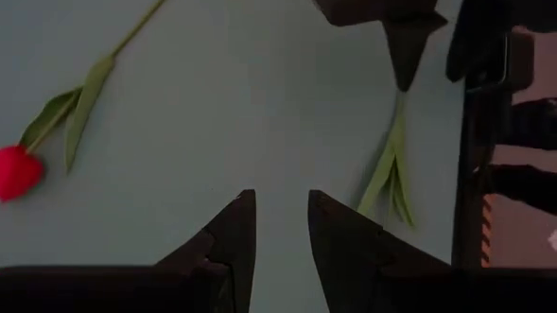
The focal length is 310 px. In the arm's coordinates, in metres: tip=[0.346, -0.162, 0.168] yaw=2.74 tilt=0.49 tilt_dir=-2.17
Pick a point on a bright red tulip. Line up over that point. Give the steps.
Bright red tulip: at (11, 170)
Where the gripper would land: (250, 198)
Gap right in the image: about -0.185 m
Gap up in the image: about 0.022 m
Image right, in the arm's axes = (cos(yaw), sin(yaw)) = (cos(2.74), sin(2.74)) = (-0.920, 0.391)
Image up, in the arm's axes = (-sin(yaw), cos(yaw)) = (-0.391, -0.920)
Move = gap right * image right + gap up * image up = -0.185 * (-0.920, 0.391) + 0.022 * (-0.391, -0.920) = (0.162, -0.093) m
New position = tip + move = (0.346, -0.162) + (0.162, -0.093) = (0.508, -0.255) m
Distance to move = sqrt(0.162^2 + (-0.093)^2) = 0.187 m
Lined up before moving (within 0.02 m)? 0.187 >= 0.02, so no
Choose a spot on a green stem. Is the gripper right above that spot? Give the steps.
Green stem: at (137, 27)
Where the gripper would land: (250, 198)
Gap right in the image: about -0.101 m
Gap up in the image: about 0.151 m
Image right, in the arm's axes = (cos(yaw), sin(yaw)) = (cos(2.74), sin(2.74)) = (-0.920, 0.391)
Image up, in the arm's axes = (-sin(yaw), cos(yaw)) = (-0.391, -0.920)
Move = gap right * image right + gap up * image up = -0.101 * (-0.920, 0.391) + 0.151 * (-0.391, -0.920) = (0.034, -0.178) m
New position = tip + move = (0.346, -0.162) + (0.034, -0.178) = (0.380, -0.340) m
Distance to move = sqrt(0.034^2 + (-0.178)^2) = 0.181 m
Lined up (within 0.02 m)? 0.181 >= 0.02, so no
